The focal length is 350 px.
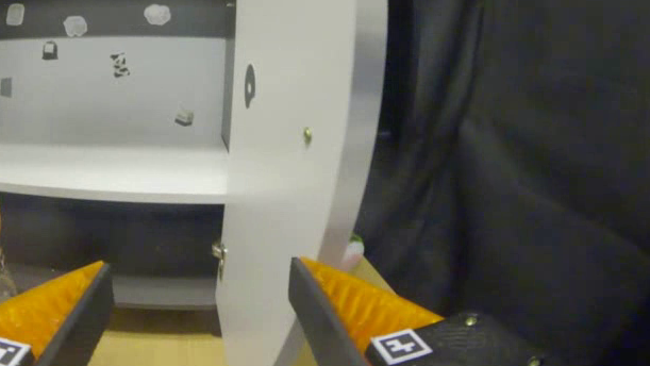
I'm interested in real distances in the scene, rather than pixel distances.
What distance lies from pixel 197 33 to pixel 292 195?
1.612 feet

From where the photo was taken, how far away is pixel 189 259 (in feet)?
1.793

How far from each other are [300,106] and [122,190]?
262mm

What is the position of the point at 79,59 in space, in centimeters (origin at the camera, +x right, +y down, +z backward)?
(-42.0, -24.3, -44.0)

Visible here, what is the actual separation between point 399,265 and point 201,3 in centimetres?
96.8

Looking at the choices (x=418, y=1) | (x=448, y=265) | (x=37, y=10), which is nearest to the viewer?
(x=37, y=10)

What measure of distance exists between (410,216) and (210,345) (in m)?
0.657

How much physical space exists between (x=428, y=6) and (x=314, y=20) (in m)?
0.741

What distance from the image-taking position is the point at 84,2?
40.0cm

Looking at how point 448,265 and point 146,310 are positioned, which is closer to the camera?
point 146,310

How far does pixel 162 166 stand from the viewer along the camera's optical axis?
416mm

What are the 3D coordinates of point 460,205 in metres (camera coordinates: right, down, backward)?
(0.403, 0.088, -0.941)

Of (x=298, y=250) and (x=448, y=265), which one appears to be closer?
(x=298, y=250)

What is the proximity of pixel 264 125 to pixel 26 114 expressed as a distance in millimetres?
534

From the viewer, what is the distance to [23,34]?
1.202 ft

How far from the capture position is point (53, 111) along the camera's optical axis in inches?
17.92

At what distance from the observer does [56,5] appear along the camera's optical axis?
376mm

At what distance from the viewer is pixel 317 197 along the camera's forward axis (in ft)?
0.535

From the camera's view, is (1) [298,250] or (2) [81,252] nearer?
(1) [298,250]

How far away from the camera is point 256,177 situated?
0.879 feet

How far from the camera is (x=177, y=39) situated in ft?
1.672

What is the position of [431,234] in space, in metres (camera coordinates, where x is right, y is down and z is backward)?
(0.340, 0.186, -1.015)

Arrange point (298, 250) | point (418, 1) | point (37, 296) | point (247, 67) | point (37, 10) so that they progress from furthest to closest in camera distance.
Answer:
1. point (418, 1)
2. point (37, 10)
3. point (247, 67)
4. point (298, 250)
5. point (37, 296)
